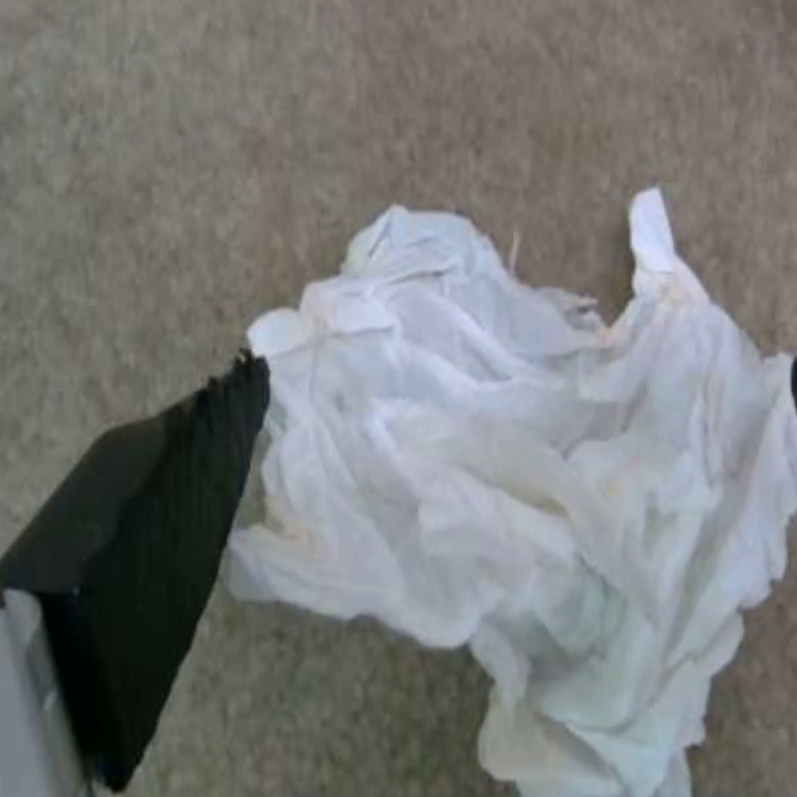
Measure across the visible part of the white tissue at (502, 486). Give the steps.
Actual size ~ 10.3 cm
Endpoints: (264, 465), (793, 512)
Size in pixels = sqrt((793 - 264)**2 + (512 - 465)**2) = 531 px
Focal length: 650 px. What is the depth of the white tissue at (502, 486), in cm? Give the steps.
Distance = focal length * actual size / size in pixels = 650 * 10.3 / 531 = 12.6 cm
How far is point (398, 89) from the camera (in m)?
0.170
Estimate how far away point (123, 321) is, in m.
0.157
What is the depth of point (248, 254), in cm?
16.0
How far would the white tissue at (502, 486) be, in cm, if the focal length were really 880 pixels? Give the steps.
Distance = focal length * actual size / size in pixels = 880 * 10.3 / 531 = 17.1 cm
